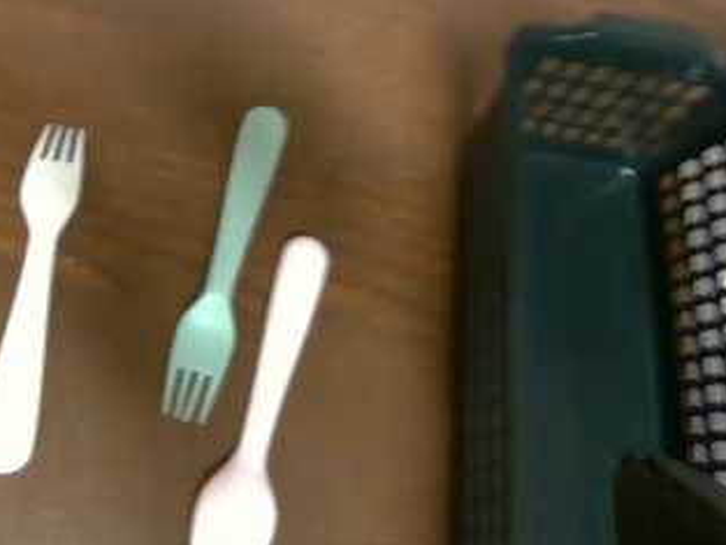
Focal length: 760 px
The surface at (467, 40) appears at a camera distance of 16.9 in.
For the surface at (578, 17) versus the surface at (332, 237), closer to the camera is the surface at (332, 237).
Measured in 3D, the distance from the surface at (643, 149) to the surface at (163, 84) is 9.8 in.
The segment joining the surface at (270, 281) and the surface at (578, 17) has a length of 10.0 in.
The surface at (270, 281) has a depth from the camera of 14.0 in.
